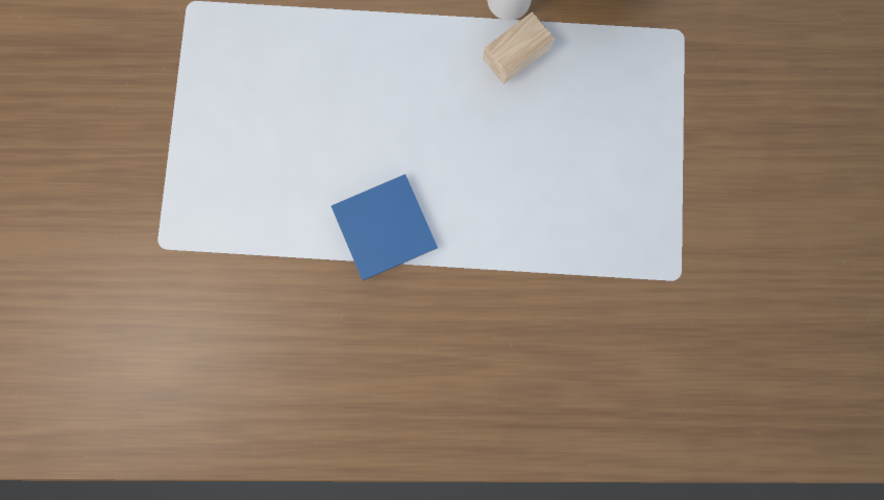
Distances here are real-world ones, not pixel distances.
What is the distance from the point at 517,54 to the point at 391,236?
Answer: About 214mm
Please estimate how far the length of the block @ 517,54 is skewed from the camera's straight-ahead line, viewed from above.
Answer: About 51 deg
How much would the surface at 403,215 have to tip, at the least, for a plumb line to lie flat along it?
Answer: About 90 deg
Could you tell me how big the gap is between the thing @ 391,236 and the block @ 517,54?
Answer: About 136mm
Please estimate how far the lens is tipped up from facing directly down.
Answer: About 5 deg
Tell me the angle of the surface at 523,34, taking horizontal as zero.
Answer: About 0 deg
